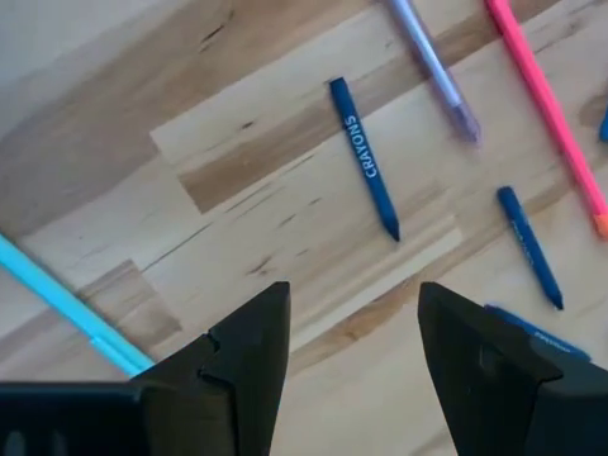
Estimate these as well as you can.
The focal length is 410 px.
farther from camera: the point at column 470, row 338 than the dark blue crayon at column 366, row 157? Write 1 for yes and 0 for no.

0

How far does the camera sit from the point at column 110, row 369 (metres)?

0.210 metres or so.

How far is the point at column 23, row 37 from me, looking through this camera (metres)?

Close to 0.177 metres.

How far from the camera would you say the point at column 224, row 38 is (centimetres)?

Around 19.0 centimetres.

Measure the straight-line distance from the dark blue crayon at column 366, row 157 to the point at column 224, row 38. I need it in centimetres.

It comes to 8.7 centimetres.

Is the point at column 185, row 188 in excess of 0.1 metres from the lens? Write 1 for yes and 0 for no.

1

